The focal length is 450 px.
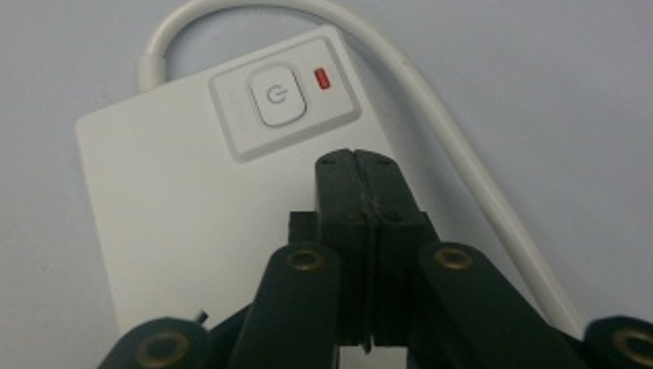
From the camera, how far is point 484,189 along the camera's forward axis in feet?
0.411

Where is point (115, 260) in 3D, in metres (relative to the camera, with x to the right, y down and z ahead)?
(-0.058, 0.021, 0.122)

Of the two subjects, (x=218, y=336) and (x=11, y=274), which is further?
(x=11, y=274)

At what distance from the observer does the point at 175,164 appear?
0.127 metres

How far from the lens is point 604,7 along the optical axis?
15.7 cm

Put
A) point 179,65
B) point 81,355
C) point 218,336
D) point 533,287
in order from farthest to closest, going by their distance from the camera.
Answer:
1. point 179,65
2. point 81,355
3. point 533,287
4. point 218,336

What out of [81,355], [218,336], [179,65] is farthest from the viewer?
[179,65]

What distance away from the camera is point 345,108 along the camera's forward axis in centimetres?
12.5

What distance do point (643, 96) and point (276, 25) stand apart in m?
0.126

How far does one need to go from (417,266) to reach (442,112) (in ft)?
0.243

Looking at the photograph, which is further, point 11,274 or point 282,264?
point 11,274

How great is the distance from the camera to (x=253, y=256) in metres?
0.119

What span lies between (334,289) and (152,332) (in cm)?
2.6

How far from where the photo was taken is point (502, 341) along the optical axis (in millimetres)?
57

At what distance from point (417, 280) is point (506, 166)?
0.087 metres

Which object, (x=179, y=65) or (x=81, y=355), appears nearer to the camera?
(x=81, y=355)

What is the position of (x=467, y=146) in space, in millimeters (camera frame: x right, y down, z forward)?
(41, -11, 131)

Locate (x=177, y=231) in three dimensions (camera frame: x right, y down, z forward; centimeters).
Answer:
(-4.1, 1.3, 12.2)

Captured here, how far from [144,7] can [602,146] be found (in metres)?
0.170

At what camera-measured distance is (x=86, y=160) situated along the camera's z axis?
0.425ft

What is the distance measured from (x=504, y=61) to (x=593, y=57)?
0.029 meters

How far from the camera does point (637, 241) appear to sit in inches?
5.42

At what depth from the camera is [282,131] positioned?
12.4 centimetres
